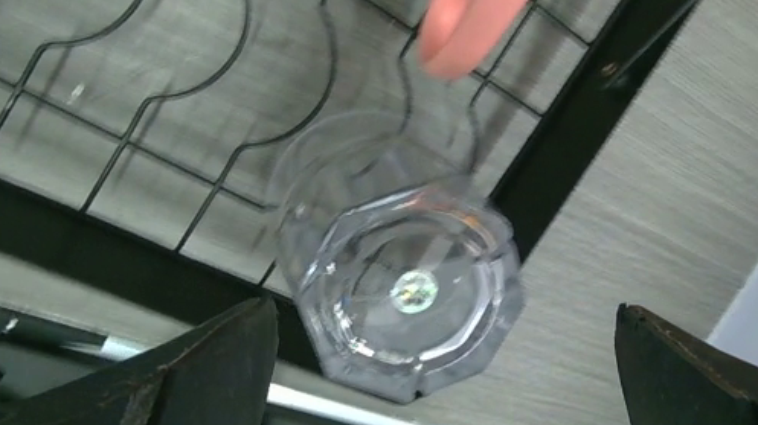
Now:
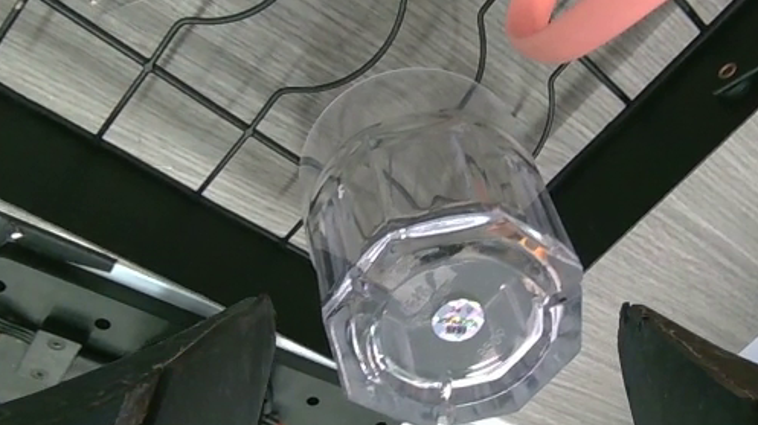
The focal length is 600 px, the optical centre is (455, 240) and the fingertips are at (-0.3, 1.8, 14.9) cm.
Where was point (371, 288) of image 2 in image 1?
[332, 267]
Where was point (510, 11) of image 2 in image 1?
[419, 48]
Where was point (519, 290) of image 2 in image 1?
[460, 256]
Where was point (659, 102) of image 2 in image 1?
[564, 113]
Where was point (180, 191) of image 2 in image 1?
[159, 251]
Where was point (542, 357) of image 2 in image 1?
[493, 318]
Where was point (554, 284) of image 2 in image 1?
[488, 246]
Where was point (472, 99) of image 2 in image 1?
[404, 131]
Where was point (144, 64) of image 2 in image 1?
[118, 142]
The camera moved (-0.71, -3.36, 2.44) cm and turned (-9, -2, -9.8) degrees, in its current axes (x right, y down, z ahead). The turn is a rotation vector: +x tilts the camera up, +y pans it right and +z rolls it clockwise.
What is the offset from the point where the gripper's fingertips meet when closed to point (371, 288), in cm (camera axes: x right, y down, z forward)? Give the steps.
Match in image 1: (332, 267)
Lens distortion: small
With the camera's turn undone = (332, 267) rotated by (9, 2, 9.8) degrees = (358, 153)
Parallax in y = 153 - 288 = -135 px
Pixels from centre = 153 - 240 = -87 px
Depth = (focal length * move down - pixels from centre * move ahead) / parallax = (600 * (-3.36) - (-87) * 2.44) / (-135) = (-2016 - (-212.28)) / (-135) = -1803.72 / (-135) = 13.4 cm
Right of the camera = (x - centre x) * depth / focal length = (371 - 455) * 13.4 / 600 = -1.9 cm
Down from the camera = (y - centre y) * depth / focal length = (288 - 240) * 13.4 / 600 = 1.1 cm
Offset = (right, down, depth) - fingertips = (-1.9, 1.1, 13.4) - (-0.3, 1.8, 14.9) = (-1.6, -0.7, -1.5) cm
Would closing now pinch that exact spot? maybe
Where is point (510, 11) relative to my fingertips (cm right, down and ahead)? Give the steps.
Match in image 1: (419, 48)
Lens distortion: small
With the camera's turn undone = (419, 48) rotated by (9, 2, 9.8) degrees = (482, -64)
Parallax in y = -64 - 11 = -75 px
Pixels from centre = -64 - 240 = -304 px
Depth = (focal length * move down - pixels from centre * move ahead) / parallax = (600 * (-3.36) - (-304) * 2.44) / (-75) = (-2016 - (-741.76)) / (-75) = -1274.24 / (-75) = 17.0 cm
Right of the camera = (x - centre x) * depth / focal length = (510 - 455) * 17.0 / 600 = 1.6 cm
Down from the camera = (y - centre y) * depth / focal length = (11 - 240) * 17.0 / 600 = -6.5 cm
Offset = (right, down, depth) - fingertips = (1.6, -6.5, 17.0) - (-0.3, 1.8, 14.9) = (1.9, -8.3, 2.1) cm
Would closing now pinch that exact spot? no
